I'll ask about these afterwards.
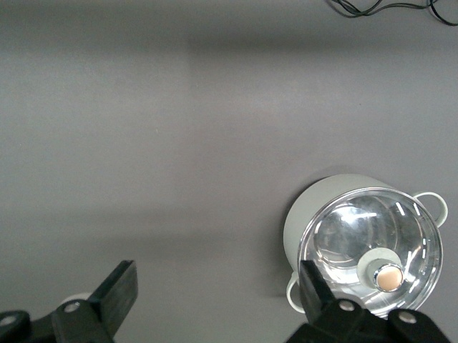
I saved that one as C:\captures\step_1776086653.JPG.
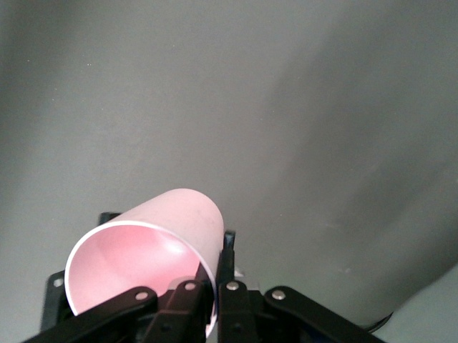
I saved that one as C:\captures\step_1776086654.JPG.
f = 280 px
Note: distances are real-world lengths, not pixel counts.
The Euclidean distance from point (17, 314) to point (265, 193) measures 0.768 m.
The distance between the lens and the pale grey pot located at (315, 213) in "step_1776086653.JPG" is 0.445 m.
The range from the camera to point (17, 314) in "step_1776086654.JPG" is 0.763 m.
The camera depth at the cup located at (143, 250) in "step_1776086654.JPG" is 0.192 m.
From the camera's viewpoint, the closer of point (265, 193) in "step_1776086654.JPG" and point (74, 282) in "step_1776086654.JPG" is point (74, 282) in "step_1776086654.JPG".
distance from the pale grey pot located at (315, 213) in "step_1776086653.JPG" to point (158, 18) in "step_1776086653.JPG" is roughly 0.457 m
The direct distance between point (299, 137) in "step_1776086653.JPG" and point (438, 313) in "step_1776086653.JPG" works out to 0.511 m.
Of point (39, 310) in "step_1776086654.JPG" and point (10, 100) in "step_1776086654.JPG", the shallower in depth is point (10, 100) in "step_1776086654.JPG".
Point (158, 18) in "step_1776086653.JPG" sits 0.521 m from the camera.
